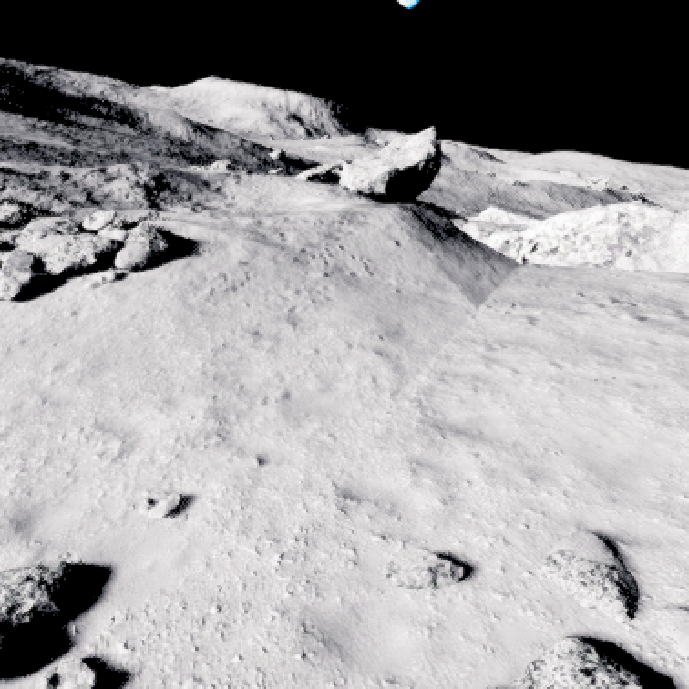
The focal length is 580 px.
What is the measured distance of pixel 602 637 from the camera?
516 centimetres

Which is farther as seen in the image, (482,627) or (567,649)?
(482,627)

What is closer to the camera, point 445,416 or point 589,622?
point 589,622

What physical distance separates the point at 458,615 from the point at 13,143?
49.3m

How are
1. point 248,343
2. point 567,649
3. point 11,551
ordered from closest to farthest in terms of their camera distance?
1. point 567,649
2. point 11,551
3. point 248,343

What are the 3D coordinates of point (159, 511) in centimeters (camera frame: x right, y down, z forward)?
(-224, 200, 676)

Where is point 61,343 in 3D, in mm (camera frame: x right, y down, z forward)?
(-5907, -22, 11414)

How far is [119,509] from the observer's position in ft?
22.8

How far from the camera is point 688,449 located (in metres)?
7.90

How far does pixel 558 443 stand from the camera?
819 cm

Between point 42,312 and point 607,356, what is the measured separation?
11814mm

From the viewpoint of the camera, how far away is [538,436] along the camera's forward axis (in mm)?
8397

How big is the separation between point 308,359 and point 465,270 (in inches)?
304

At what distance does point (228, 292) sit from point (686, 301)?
10.6 metres

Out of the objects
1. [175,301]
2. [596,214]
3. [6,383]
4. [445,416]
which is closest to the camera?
[445,416]

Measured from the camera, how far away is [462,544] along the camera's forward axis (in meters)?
6.31

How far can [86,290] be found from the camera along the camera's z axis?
13726 millimetres

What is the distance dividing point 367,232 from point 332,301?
5159 mm

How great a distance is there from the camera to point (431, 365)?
36.9 feet

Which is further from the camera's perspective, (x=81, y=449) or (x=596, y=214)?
(x=596, y=214)

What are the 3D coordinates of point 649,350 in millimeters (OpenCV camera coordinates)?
(5404, 110, 11410)

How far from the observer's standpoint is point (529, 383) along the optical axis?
10155 mm

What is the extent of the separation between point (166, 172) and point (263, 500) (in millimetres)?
26416
